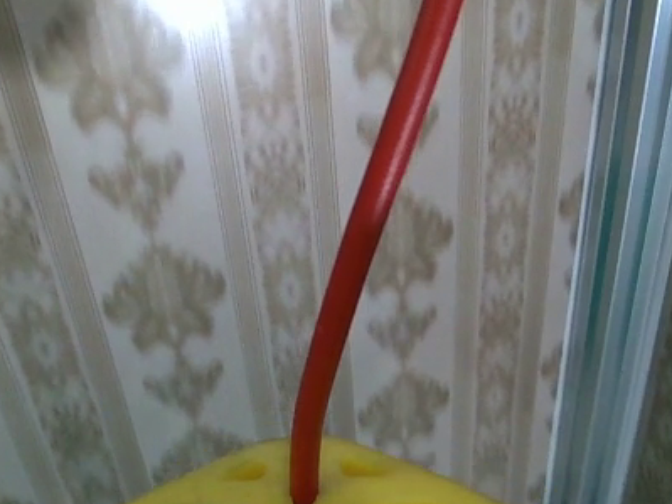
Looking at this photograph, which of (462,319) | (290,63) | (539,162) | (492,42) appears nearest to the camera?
(290,63)

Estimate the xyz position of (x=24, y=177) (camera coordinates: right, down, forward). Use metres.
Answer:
(-0.151, -0.036, 0.306)

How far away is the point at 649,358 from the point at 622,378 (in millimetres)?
24

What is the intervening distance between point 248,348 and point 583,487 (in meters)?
0.31

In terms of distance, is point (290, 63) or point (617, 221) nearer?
point (290, 63)

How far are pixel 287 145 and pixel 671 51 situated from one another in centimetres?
20.7

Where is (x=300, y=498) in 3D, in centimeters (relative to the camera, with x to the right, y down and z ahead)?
(-0.4, 2.8, 7.5)

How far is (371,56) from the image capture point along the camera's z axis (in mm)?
335

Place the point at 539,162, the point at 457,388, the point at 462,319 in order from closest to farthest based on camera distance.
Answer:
1. the point at 539,162
2. the point at 462,319
3. the point at 457,388

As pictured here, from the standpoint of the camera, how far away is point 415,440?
0.49 m

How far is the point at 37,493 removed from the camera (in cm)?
39.9

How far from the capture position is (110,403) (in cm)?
38.5

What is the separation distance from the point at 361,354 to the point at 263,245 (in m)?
0.11

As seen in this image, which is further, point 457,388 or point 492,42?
point 457,388

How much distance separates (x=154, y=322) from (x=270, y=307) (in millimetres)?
68

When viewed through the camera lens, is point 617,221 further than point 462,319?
No

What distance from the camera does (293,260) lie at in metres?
0.38

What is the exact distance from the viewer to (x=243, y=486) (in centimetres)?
7.7

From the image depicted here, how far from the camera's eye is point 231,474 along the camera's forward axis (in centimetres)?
8.1

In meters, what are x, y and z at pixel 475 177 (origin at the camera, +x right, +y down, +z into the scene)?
(0.082, -0.044, 0.393)

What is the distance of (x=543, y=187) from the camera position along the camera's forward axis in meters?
0.41

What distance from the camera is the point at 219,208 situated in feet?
1.14

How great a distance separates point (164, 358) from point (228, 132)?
0.464ft
